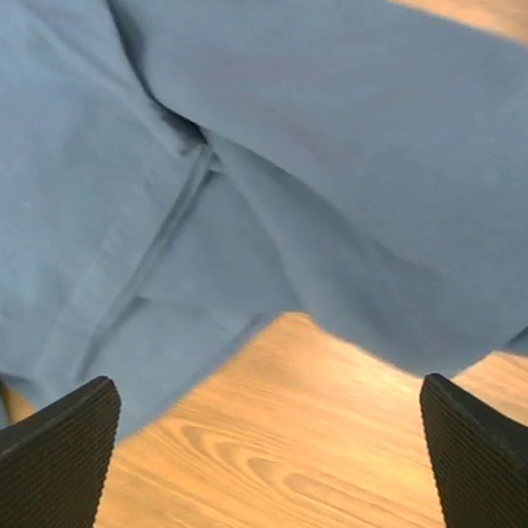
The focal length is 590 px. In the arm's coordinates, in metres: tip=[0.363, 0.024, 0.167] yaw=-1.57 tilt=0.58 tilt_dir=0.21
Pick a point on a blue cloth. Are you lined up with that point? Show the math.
Blue cloth: pixel (89, 167)
Where the gripper would land: (317, 266)
Gap right in the picture: about -0.115 m
Gap up in the picture: about 0.046 m
Picture right, in the arm's axes = (cos(yaw), sin(yaw)) = (cos(-1.57), sin(-1.57)) = (0.001, -1.000)
Picture up, in the arm's axes = (-sin(yaw), cos(yaw)) = (1.000, 0.001)
Move = gap right * picture right + gap up * picture up = -0.115 * (0.001, -1.000) + 0.046 * (1.000, 0.001) = (0.046, 0.115) m
Goal = tip + move = (0.363, 0.024) + (0.046, 0.115) = (0.409, 0.139) m
Length of the move = sqrt(0.046^2 + 0.115^2) = 0.124 m
Lined up (within 0.02 m)? 0.124 >= 0.02, so no
